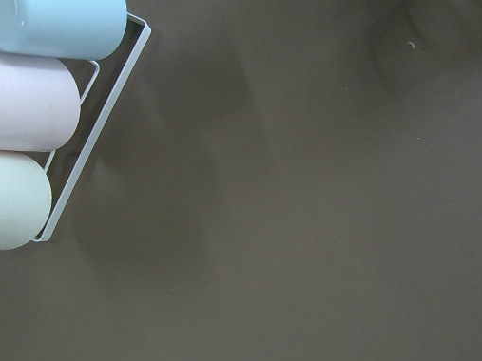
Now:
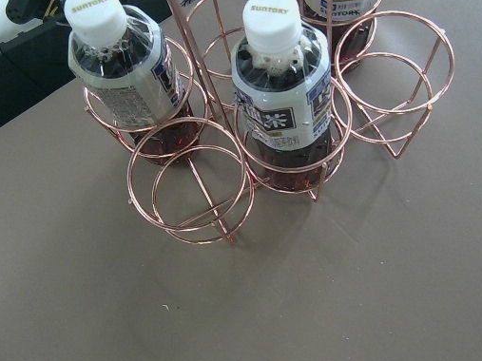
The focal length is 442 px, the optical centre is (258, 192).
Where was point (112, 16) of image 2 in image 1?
out of view
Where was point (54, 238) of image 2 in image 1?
out of view
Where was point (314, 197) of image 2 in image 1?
out of view
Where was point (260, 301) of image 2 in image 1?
out of view
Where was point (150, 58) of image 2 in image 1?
out of view
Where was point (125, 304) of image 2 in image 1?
[371, 31]
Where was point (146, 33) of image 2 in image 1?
out of view
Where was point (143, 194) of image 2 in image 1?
out of view
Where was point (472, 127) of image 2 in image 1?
out of view
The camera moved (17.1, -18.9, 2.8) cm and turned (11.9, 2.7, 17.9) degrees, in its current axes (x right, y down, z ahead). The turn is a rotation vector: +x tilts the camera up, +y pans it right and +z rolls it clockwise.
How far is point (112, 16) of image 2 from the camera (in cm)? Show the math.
In image 1: out of view, so can't triangulate
Estimated depth: about 24.7 cm
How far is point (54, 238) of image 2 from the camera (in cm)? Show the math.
In image 1: out of view, so can't triangulate
Estimated depth: about 43.4 cm
